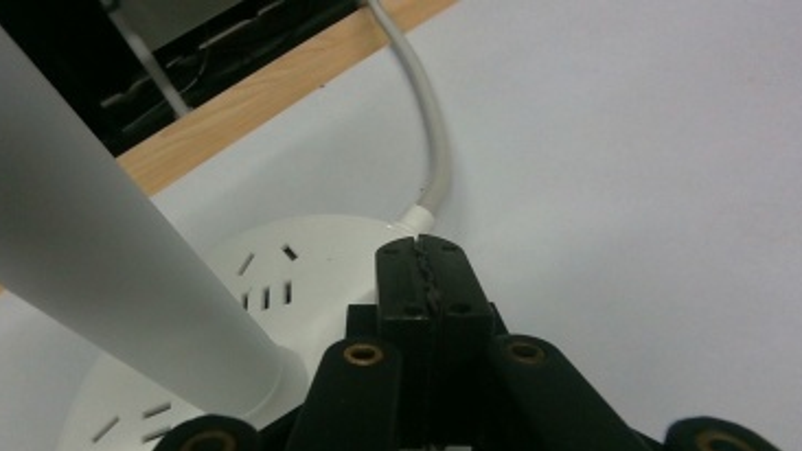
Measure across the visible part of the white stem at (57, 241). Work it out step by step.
Physical size ≈ 2.1 cm
Edges: (5, 288), (130, 177)
Size in the image = √((130 − 5)² + (288 − 177)²) = 167 px
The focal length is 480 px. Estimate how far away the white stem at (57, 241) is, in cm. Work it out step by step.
Depth = focal length × physical size ÷ size in the image = 480 × 2.1 ÷ 167 = 6.0 cm
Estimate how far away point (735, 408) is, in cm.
11.1
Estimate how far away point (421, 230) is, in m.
0.143
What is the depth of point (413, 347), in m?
0.077
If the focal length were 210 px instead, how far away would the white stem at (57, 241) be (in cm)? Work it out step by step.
Depth = focal length × physical size ÷ size in the image = 210 × 2.1 ÷ 167 = 2.6 cm
